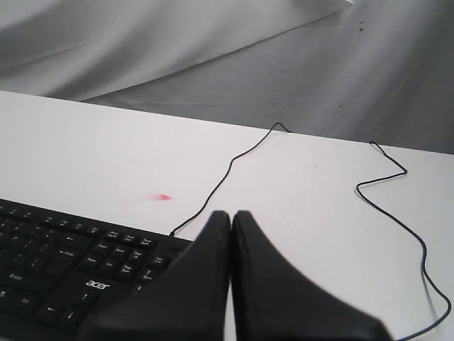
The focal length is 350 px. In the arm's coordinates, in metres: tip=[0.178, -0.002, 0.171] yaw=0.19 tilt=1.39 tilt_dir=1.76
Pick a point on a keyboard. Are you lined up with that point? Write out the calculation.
Keyboard: at (68, 266)
Where the gripper would land if lowered vertically: below the picture
Error right in the picture ≈ -0.138 m
Error up in the picture ≈ 0.139 m
Picture right, in the arm's axes = (cos(yaw), sin(yaw)) = (cos(0.19), sin(0.19)) = (0.982, 0.189)
Picture up, in the arm's axes = (-sin(yaw), cos(yaw)) = (-0.189, 0.982)
Move = error right × picture right + error up × picture up = -0.138 × (0.982, 0.189) + 0.139 × (-0.189, 0.982) = (-0.162, 0.110) m
New position = tip + move = (0.178, -0.002) + (-0.162, 0.110) = (0.016, 0.108) m
Length of the move = √((-0.162)² + 0.110²) = 0.196 m
Lined up (within 0.02 m)? 0.196 ≥ 0.02, so no
